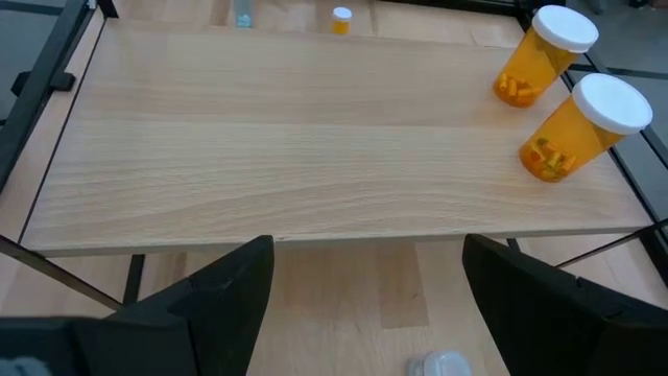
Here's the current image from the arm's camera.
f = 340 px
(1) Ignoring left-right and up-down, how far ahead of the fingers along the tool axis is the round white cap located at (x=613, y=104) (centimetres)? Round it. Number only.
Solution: 10
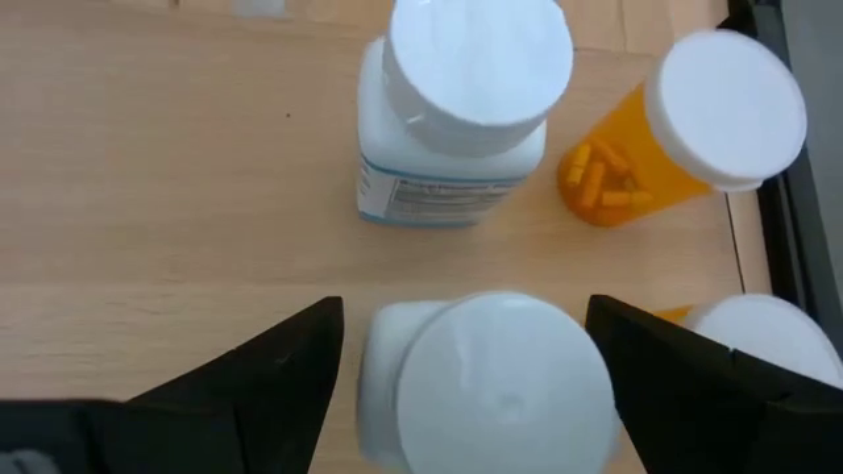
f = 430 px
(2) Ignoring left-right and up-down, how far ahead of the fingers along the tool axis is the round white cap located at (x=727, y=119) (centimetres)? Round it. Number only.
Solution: 2
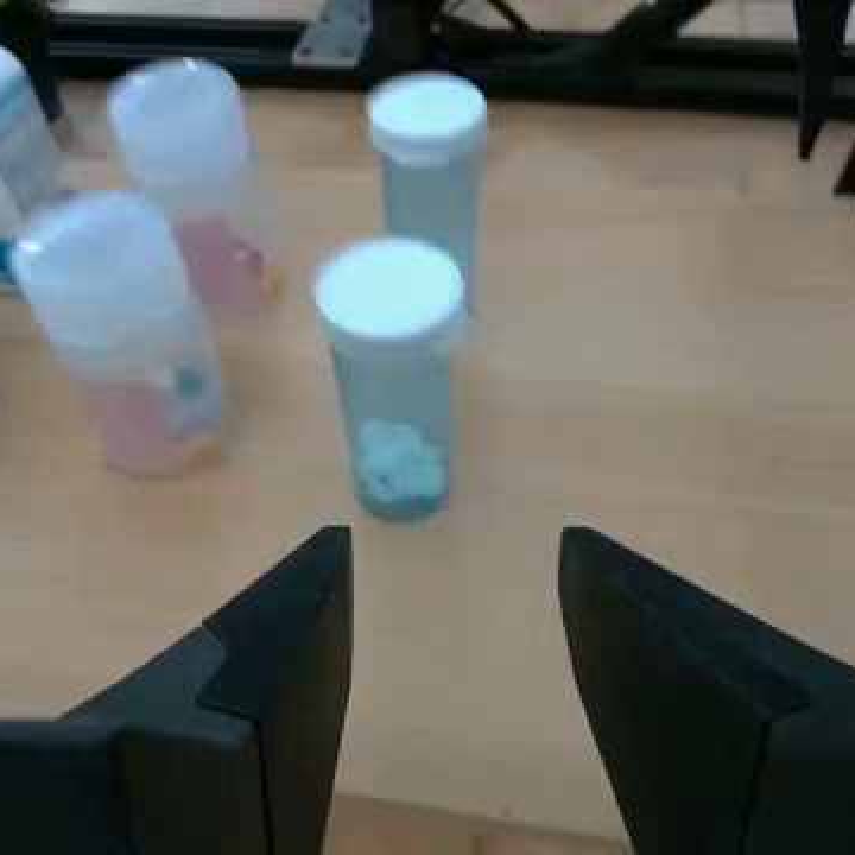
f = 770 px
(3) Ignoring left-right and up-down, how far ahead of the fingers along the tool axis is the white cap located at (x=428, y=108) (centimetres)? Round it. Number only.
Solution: 9
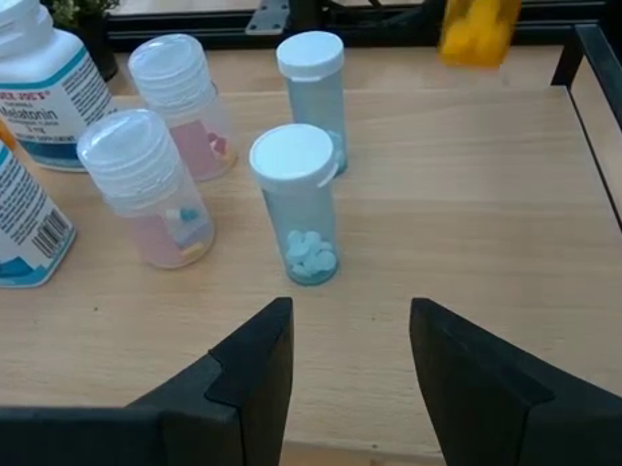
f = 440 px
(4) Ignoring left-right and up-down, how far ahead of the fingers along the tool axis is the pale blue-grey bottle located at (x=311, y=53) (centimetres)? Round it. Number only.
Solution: 8
